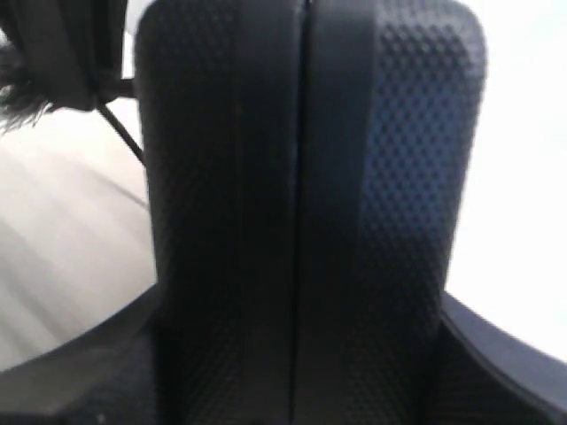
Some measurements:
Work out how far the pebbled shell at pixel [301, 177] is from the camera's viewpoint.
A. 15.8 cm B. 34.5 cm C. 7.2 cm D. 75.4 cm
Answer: C
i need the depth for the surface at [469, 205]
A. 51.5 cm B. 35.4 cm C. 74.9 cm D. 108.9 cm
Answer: A
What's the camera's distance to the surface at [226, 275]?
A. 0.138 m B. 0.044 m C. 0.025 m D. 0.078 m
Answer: D
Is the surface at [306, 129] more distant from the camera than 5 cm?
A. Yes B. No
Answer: A
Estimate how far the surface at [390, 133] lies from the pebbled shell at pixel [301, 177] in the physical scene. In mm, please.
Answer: 16 mm.
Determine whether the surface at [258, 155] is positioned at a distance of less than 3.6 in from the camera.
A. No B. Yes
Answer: B
